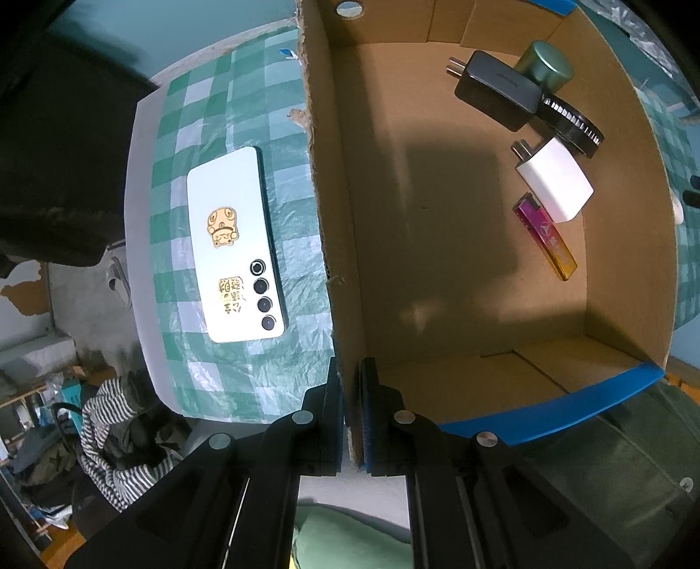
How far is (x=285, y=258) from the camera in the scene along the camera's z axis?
0.682 feet

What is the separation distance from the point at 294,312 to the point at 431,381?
0.385 feet

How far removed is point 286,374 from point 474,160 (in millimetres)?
240

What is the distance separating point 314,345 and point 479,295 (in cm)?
14.0

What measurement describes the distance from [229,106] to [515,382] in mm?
331

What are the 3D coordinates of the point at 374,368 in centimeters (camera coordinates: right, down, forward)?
(1.2, 3.4, 11.8)

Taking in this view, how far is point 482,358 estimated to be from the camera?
193 mm

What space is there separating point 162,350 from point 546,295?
380mm

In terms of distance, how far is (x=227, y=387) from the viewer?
23.0 centimetres

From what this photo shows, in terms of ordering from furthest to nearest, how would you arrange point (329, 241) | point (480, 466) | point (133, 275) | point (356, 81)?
point (133, 275) → point (356, 81) → point (329, 241) → point (480, 466)

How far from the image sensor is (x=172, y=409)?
243 millimetres

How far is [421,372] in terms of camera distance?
187mm

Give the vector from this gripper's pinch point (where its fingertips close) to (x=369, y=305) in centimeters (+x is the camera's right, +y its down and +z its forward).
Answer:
(1.7, -2.6, 7.4)

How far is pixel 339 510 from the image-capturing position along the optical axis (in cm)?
51.6

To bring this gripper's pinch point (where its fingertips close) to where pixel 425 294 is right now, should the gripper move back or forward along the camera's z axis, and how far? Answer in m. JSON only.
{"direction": "forward", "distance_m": 0.070}

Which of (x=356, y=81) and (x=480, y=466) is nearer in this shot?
(x=480, y=466)

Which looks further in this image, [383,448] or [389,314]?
[389,314]

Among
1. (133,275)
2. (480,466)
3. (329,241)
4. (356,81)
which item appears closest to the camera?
(480,466)

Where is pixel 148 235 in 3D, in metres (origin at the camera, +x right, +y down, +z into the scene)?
(-0.207, -0.061, 0.218)

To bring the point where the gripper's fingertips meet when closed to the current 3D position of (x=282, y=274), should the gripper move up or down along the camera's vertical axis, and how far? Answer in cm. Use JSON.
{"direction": "up", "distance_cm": 5.1}

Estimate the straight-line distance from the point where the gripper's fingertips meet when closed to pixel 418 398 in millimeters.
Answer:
57

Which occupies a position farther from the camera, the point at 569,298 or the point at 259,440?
the point at 569,298

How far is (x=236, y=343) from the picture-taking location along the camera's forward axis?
0.729 ft

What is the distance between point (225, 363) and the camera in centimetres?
22.6

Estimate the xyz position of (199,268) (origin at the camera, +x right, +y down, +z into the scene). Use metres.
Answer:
(-0.132, -0.023, 0.213)

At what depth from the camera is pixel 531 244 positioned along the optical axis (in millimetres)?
186

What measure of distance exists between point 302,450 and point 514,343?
0.202 meters
